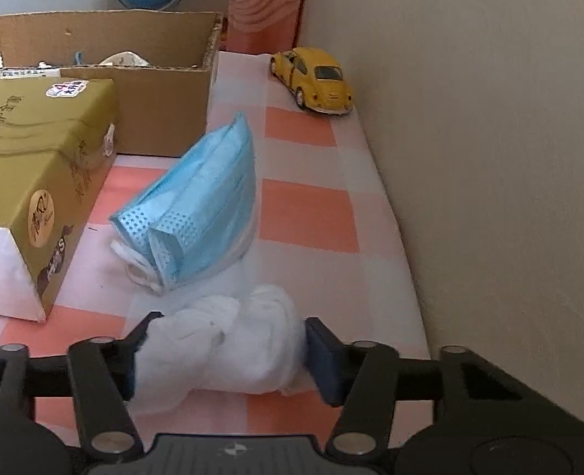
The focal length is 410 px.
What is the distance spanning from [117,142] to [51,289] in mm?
123

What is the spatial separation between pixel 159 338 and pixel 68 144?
10.6 cm

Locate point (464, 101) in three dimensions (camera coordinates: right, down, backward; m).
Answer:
(0.089, -0.067, -0.186)

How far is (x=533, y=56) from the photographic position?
13.1cm

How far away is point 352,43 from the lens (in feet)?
1.296

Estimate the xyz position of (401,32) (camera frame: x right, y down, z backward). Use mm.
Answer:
(85, -148, -267)

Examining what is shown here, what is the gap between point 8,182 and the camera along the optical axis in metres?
0.129

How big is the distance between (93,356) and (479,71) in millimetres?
195

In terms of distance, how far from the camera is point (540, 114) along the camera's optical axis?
0.428 ft

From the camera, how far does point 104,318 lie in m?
0.163

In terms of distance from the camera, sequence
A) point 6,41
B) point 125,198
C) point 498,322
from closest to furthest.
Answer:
point 498,322 → point 125,198 → point 6,41

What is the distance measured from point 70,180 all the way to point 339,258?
141mm

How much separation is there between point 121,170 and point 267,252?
11.1cm

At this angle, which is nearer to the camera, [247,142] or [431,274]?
[247,142]

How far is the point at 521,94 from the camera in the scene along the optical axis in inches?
5.58

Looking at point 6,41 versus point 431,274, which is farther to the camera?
point 6,41

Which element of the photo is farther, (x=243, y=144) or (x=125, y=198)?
(x=125, y=198)

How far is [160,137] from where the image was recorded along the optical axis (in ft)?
0.809

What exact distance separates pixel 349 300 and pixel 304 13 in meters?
0.721

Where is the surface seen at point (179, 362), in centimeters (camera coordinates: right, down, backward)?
(-3.2, 3.6, -11.2)

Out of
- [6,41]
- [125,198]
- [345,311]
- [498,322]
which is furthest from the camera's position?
[6,41]

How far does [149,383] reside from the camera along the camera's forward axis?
10.5cm

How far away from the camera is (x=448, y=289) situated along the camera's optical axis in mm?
187
